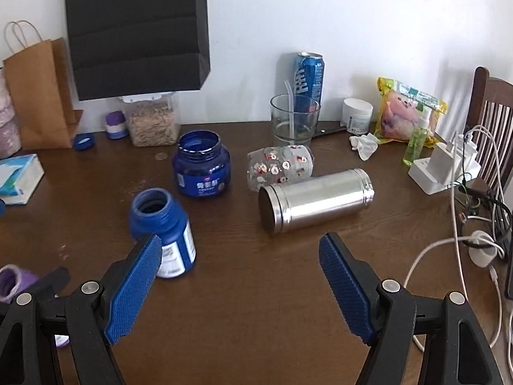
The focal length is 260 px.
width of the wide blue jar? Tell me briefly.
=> About 3.3 inches across.
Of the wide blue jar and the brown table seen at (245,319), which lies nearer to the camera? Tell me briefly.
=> The brown table sits closer.
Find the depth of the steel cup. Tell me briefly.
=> The camera is 12.1 inches from the steel cup.
